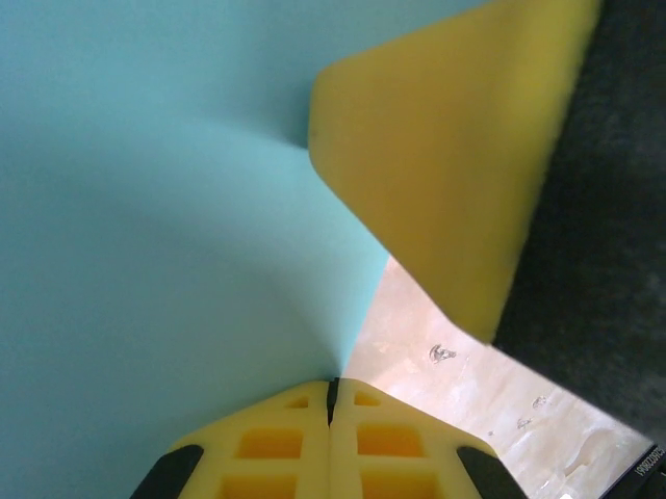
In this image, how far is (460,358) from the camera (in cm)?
12.1

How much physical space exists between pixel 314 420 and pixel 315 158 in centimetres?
4.5

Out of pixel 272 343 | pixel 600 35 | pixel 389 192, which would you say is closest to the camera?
pixel 600 35

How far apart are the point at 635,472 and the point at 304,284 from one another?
1.209ft

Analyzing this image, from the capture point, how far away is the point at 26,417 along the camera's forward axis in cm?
6.1

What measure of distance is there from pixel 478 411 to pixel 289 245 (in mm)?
102

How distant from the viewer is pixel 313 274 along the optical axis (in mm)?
80

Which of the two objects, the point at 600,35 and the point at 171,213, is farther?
the point at 171,213

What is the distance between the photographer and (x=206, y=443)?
0.064 metres

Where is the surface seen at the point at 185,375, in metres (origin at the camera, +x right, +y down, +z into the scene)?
(-0.025, 0.022, 0.073)

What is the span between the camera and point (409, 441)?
71 millimetres

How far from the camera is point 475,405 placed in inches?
5.34

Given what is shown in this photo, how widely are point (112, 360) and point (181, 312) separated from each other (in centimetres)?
1.3

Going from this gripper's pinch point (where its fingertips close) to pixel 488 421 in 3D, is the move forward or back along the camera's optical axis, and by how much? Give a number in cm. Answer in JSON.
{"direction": "forward", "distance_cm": 5.1}

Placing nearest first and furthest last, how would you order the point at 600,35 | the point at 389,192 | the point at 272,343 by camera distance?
the point at 600,35
the point at 389,192
the point at 272,343

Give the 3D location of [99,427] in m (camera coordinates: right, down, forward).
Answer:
(-0.038, 0.030, 0.069)

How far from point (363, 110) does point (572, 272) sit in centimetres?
3.1

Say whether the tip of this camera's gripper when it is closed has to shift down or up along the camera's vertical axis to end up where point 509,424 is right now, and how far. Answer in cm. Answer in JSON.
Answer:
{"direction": "down", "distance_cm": 3.2}

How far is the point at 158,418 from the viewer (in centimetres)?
7.4

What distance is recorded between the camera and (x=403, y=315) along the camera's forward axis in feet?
0.327

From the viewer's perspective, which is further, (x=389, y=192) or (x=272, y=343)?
(x=272, y=343)

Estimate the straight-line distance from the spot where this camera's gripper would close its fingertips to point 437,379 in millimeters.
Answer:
40

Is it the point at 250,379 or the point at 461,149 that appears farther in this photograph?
the point at 250,379

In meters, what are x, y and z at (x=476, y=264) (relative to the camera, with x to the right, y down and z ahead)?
(0.016, 0.001, 0.042)

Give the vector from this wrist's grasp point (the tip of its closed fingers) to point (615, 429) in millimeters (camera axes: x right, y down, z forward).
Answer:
(174, 73, 151)

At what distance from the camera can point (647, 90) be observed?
0.101 ft

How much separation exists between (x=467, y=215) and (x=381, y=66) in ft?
0.069
